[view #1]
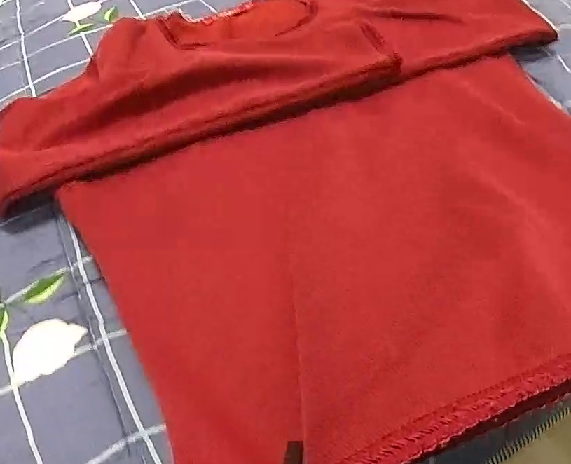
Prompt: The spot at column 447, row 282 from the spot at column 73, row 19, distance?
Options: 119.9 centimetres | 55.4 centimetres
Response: 55.4 centimetres

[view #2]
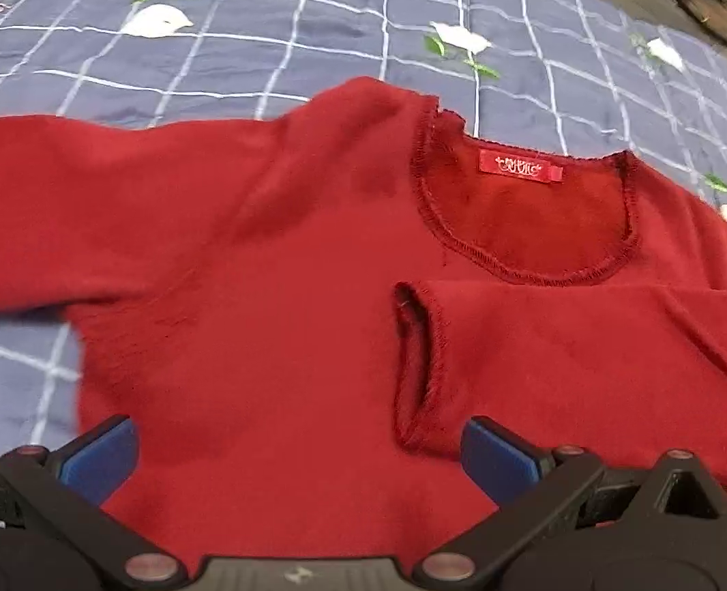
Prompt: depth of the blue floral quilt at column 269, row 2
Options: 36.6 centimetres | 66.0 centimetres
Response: 36.6 centimetres

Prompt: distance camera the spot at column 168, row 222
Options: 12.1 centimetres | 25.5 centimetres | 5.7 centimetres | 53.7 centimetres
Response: 25.5 centimetres

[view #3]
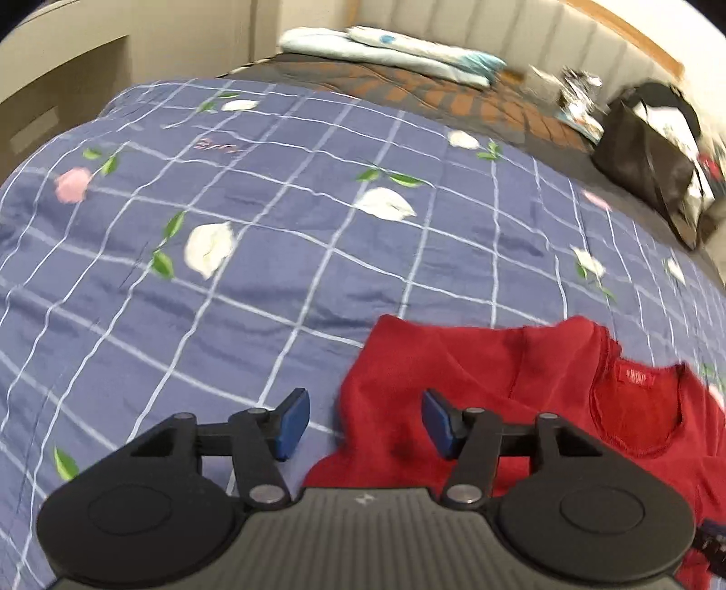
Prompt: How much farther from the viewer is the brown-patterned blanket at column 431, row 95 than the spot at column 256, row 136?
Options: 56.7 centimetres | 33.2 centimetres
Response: 33.2 centimetres

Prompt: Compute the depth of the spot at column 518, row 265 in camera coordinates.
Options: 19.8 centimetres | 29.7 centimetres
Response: 29.7 centimetres

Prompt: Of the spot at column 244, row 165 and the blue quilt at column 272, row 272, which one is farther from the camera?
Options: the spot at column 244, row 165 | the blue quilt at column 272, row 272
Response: the spot at column 244, row 165

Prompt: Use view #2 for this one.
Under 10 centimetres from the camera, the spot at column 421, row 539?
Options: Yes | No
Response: No

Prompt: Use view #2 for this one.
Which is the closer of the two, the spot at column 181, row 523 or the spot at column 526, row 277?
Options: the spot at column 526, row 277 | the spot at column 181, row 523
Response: the spot at column 181, row 523

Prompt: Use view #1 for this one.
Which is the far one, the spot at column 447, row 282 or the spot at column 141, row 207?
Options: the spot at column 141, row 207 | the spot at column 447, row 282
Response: the spot at column 141, row 207

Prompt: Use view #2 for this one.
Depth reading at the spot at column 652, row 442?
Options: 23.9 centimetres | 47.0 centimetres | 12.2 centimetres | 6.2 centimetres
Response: 23.9 centimetres

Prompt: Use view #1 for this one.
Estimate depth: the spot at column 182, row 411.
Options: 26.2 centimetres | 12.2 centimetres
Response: 26.2 centimetres

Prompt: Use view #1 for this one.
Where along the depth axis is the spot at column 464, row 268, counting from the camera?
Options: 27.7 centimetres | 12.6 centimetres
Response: 27.7 centimetres

